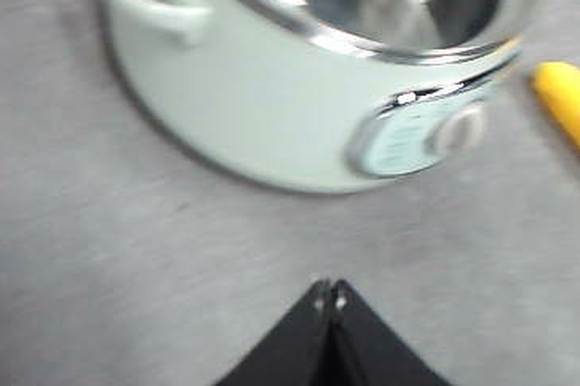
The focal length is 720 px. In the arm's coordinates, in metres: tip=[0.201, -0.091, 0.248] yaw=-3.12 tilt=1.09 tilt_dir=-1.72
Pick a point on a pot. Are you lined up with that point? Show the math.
Pot: pixel (272, 80)
Where the gripper would land if lowered straight down: below the picture
Error right in the picture ≈ 0.013 m
Error up in the picture ≈ 0.198 m
Picture right, in the arm's axes = (cos(yaw), sin(yaw)) = (cos(-3.12), sin(-3.12)) = (-1.000, -0.022)
Picture up, in the arm's axes = (-sin(yaw), cos(yaw)) = (0.022, -1.000)
Move = error right × picture right + error up × picture up = 0.013 × (-1.000, -0.022) + 0.198 × (0.022, -1.000) = (-0.009, -0.198) m
Target = tip + move = (0.201, -0.091) + (-0.009, -0.198) = (0.192, -0.289) m
Distance to move = √((-0.009)² + (-0.198)²) = 0.198 m
Lined up (within 0.02 m)? 0.198 ≥ 0.02, so no
